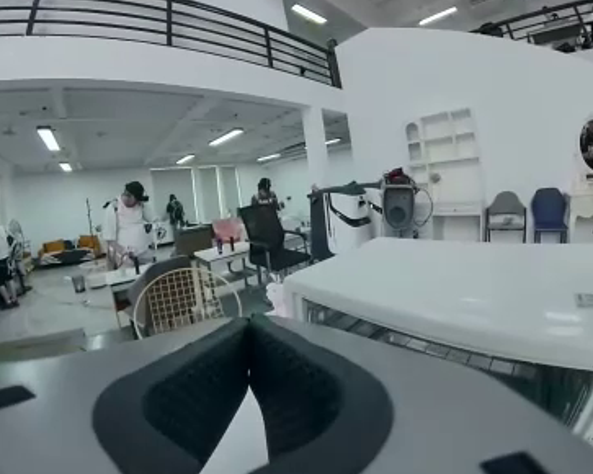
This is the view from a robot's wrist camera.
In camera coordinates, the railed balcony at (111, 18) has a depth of 1.5 m.
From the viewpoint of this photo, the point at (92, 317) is 2.5 m away.
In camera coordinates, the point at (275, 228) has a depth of 2.6 m.
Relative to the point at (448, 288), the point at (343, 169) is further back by 4.9 m.
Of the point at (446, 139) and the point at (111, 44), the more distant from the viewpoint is the point at (446, 139).
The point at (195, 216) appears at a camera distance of 5.6 m.
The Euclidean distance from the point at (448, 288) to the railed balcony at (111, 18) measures 3.3 m.
